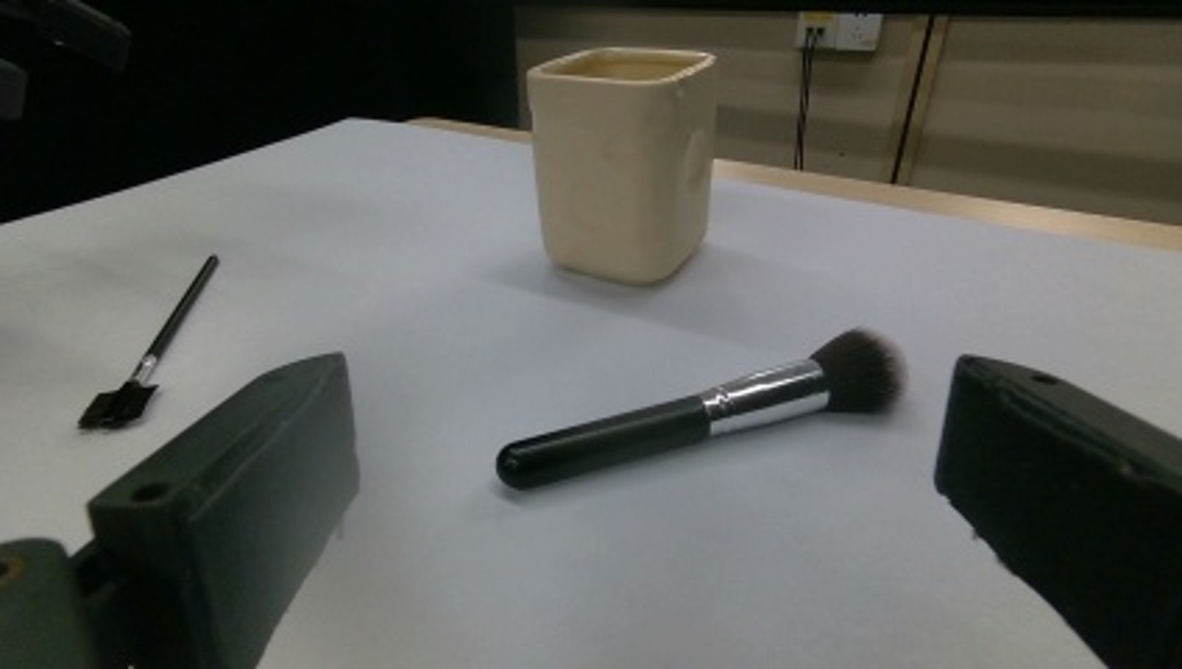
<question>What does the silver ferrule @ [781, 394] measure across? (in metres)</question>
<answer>Best guess: 0.020 m.</answer>
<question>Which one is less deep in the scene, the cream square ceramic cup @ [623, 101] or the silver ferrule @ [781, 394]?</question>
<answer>Going with the silver ferrule.</answer>
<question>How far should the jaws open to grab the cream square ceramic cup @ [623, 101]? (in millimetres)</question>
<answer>Roughly 92 mm.</answer>
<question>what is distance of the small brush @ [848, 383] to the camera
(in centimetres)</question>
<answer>It's about 23.5 cm away.</answer>
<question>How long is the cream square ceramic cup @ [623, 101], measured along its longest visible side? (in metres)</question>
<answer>0.135 m or so.</answer>
